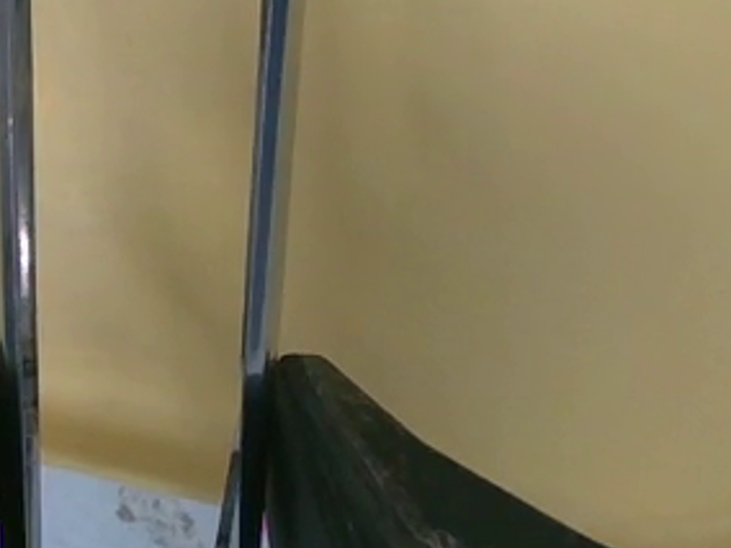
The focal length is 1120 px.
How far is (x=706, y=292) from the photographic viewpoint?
20.1 centimetres

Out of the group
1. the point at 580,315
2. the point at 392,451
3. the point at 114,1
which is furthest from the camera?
the point at 580,315

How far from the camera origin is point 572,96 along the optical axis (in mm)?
190

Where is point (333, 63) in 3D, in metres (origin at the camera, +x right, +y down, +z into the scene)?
(-0.006, -0.035, 0.186)

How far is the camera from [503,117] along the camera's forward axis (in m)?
0.191

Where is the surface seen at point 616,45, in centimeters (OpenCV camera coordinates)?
(3.9, -3.7, 18.8)

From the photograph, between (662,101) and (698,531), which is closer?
(662,101)

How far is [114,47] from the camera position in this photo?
0.600ft

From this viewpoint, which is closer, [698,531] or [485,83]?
[485,83]

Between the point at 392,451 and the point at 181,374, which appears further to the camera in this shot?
the point at 181,374

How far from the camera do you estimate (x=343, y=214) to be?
0.636ft

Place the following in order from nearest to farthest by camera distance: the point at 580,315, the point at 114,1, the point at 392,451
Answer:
1. the point at 392,451
2. the point at 114,1
3. the point at 580,315

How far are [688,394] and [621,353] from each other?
14mm

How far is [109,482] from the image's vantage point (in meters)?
0.208

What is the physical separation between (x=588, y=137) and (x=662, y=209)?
1.7 centimetres

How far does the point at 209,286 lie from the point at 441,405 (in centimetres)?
4.6

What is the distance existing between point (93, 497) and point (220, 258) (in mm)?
54

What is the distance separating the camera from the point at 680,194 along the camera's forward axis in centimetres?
19.6

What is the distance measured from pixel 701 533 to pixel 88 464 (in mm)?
109

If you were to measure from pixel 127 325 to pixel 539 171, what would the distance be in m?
0.075

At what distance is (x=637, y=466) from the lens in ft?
0.686

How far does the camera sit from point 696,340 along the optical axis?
20.3 centimetres

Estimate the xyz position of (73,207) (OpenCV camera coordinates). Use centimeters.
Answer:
(-5.1, -1.2, 19.0)
